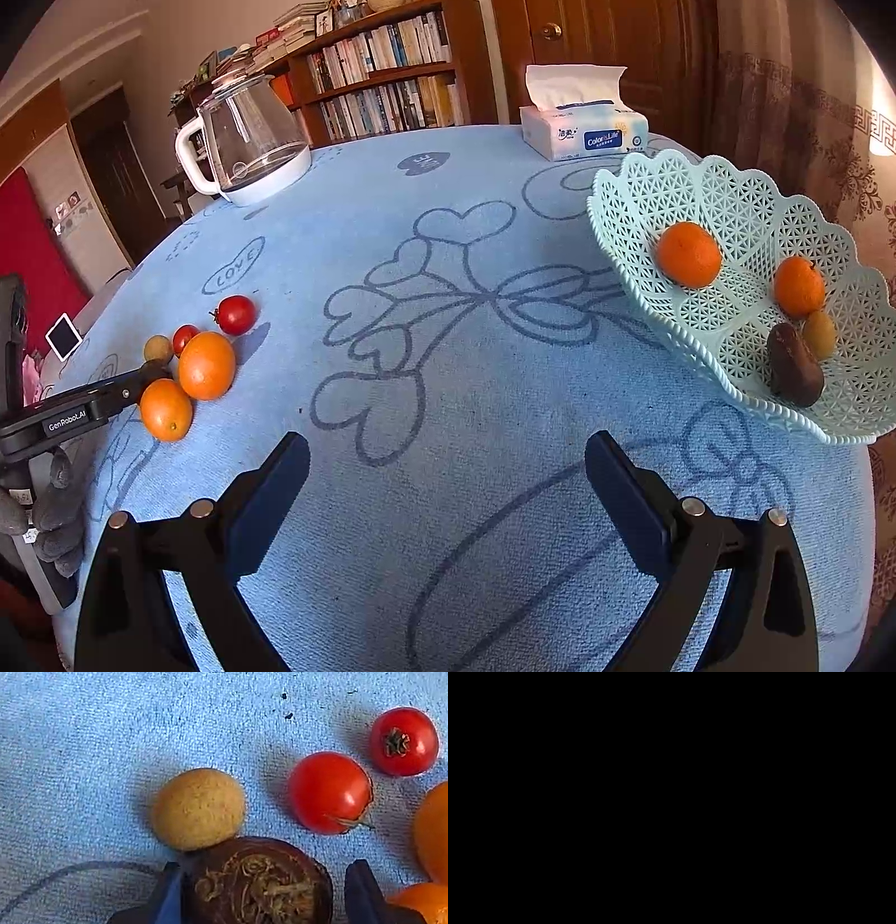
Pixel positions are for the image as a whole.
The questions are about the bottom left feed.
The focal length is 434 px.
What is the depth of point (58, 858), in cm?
12.0
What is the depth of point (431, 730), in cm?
16.5
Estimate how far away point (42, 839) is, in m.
0.12
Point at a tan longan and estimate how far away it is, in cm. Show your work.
Pixel: (197, 809)
Edges: (149, 827), (243, 791)
Size in pixels = √((243 - 149)² + (827 - 791)²) = 101 px
Physical size ≈ 3.1 cm
Depth = focal length · physical size / size in pixels = 434 · 3.1 / 101 = 13.3 cm
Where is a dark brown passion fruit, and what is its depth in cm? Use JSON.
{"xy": [257, 905], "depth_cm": 10.6}
